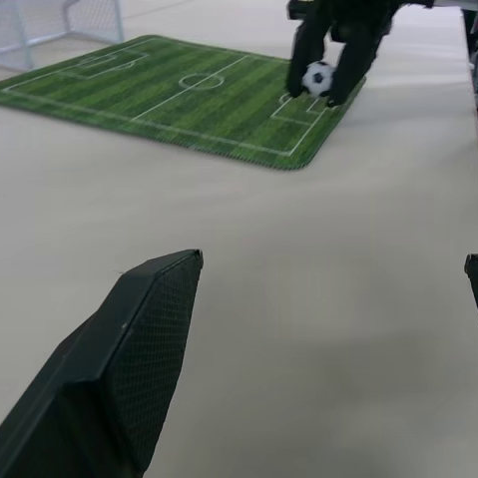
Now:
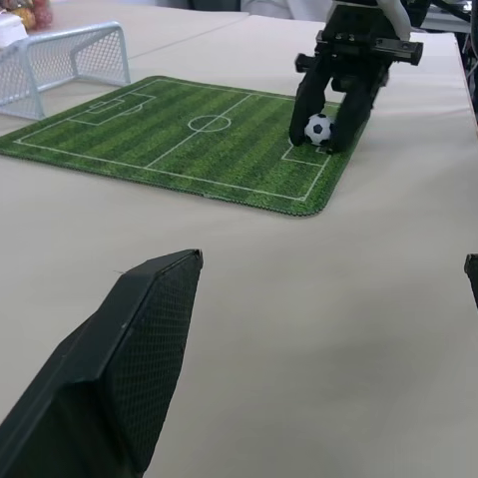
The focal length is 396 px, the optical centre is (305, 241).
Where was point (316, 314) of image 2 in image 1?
[292, 258]
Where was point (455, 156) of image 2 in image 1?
[448, 121]
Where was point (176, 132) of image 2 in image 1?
[166, 88]
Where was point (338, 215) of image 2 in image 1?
[324, 170]
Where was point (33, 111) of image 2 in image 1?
[22, 62]
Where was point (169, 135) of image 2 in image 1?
[159, 90]
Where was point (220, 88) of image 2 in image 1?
[215, 49]
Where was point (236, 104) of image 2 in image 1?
[230, 64]
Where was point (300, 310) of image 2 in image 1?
[276, 254]
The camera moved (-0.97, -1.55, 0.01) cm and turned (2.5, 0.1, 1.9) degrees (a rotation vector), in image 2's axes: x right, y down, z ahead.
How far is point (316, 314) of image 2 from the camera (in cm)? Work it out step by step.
In image 1: (292, 258)
Lens distortion: small
Corrected for the turn = (292, 258) rotated by (-2.5, -0.1, -1.9) degrees = (292, 276)
Shift in y = 276 - 314 = -38 px
Pixels from centre = 276 - 241 = 35 px
Depth = (focal length · move down - pixels from centre · move ahead) / shift = (396 · (-1.55) - 35 · 0.01) / (-38) = (-613.8 - 0.35) / (-38) = -614.15 / (-38) = 16.2 cm
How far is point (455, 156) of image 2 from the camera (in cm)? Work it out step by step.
In image 1: (448, 121)
Lens distortion: small
Corrected for the turn = (448, 121) rotated by (-2.5, -0.1, -1.9) degrees = (442, 135)
Shift in y = 135 - 156 = -21 px
Pixels from centre = 135 - 241 = -106 px
Depth = (focal length · move down - pixels from centre · move ahead) / shift = (396 · (-1.55) - (-106) · 0.01) / (-21) = (-613.8 - (-1.06)) / (-21) = -612.74 / (-21) = 29.2 cm
